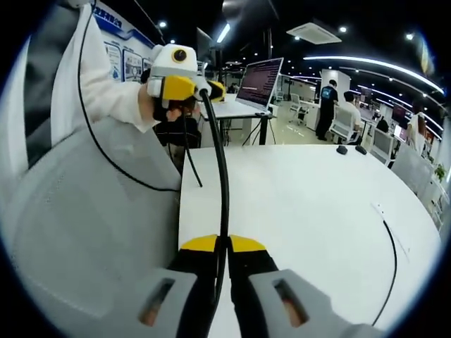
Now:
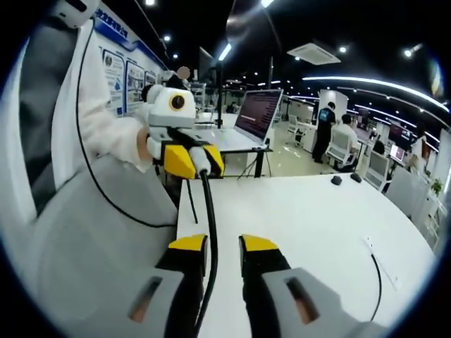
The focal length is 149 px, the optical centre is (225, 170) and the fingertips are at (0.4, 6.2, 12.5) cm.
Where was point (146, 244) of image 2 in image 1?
[148, 208]
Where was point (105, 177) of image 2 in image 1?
[105, 136]
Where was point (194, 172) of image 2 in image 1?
[194, 89]
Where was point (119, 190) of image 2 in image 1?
[119, 149]
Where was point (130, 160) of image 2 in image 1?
[131, 120]
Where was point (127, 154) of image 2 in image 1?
[128, 114]
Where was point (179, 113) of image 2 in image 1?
[181, 65]
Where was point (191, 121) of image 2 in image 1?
[192, 72]
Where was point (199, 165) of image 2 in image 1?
[199, 85]
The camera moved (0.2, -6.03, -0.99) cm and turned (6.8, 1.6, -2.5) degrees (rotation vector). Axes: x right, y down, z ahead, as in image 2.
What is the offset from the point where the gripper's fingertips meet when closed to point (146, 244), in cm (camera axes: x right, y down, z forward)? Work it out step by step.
In image 1: (148, 208)
Lens distortion: too large to triangulate
Depth: about 25.4 cm
Right of the camera: about -16.6 cm
Down from the camera: about 15.8 cm
From the fingertips = (right, down, depth) - fingertips = (-16.6, 15.8, 25.4) - (0.4, 6.2, 12.5) = (-17.0, 9.6, 12.9) cm
Would the fingertips close on that exact spot? no
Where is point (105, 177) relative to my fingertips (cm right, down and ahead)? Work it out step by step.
In image 1: (105, 136)
Lens distortion: too large to triangulate
Depth: about 20.9 cm
Right of the camera: about -22.3 cm
Down from the camera: about 1.4 cm
From the fingertips = (right, down, depth) - fingertips = (-22.3, 1.4, 20.9) - (0.4, 6.2, 12.5) = (-22.7, -4.8, 8.4) cm
Would the fingertips close on that exact spot? no
